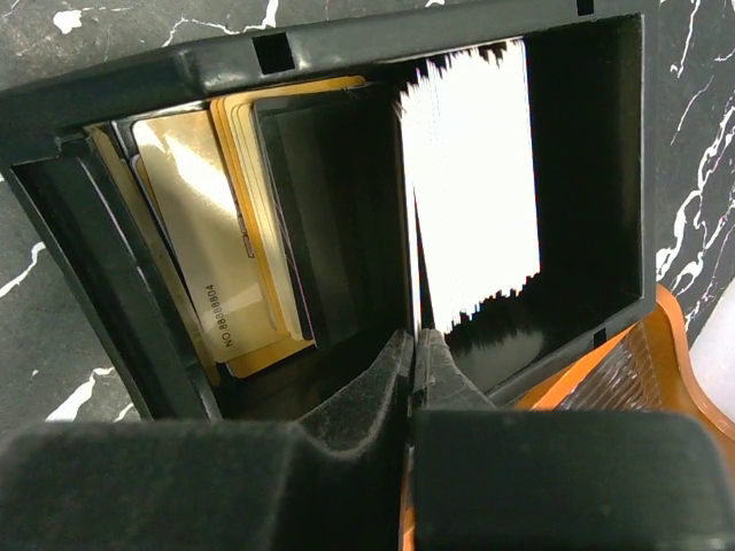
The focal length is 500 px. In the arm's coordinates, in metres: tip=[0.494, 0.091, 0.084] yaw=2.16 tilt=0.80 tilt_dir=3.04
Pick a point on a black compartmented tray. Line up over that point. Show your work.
Black compartmented tray: pixel (592, 39)
Spot straight below the gripper: (348, 297)
Error right in the picture ≈ 0.087 m
Error up in the picture ≈ 0.092 m
Picture right, in the arm's axes = (cos(yaw), sin(yaw)) = (cos(2.16), sin(2.16)) = (-0.556, 0.831)
Picture up, in the arm's axes = (-sin(yaw), cos(yaw)) = (-0.831, -0.556)
Move = error right × picture right + error up × picture up = 0.087 × (-0.556, 0.831) + 0.092 × (-0.831, -0.556) = (-0.125, 0.021) m
Goal = tip + move = (0.494, 0.091) + (-0.125, 0.021) = (0.369, 0.112) m
Distance to move = √((-0.125)² + 0.021²) = 0.127 m
Lined up before the move (within 0.02 m)? 0.127 ≥ 0.02, so no
